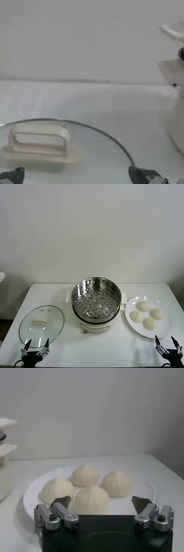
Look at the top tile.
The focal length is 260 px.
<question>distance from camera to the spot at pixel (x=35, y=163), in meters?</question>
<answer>About 0.383 meters from the camera.</answer>
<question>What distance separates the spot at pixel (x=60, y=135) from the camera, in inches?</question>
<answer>The spot at pixel (x=60, y=135) sits about 13.6 inches away.</answer>
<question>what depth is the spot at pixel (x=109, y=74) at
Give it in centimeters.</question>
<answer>That's 70.7 centimeters.</answer>
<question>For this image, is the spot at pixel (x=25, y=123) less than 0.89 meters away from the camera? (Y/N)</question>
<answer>Y.</answer>
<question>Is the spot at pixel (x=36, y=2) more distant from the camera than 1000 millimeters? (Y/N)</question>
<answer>N.</answer>
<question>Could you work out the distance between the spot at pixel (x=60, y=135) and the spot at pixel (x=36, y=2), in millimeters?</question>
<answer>Just about 409 millimeters.</answer>
